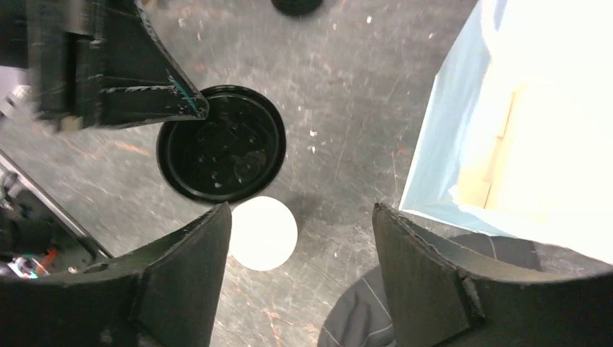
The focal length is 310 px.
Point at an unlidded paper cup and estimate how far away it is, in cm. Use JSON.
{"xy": [264, 228], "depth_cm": 38.2}
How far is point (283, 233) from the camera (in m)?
0.377
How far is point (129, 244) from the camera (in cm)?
50.7
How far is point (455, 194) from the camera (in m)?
0.208
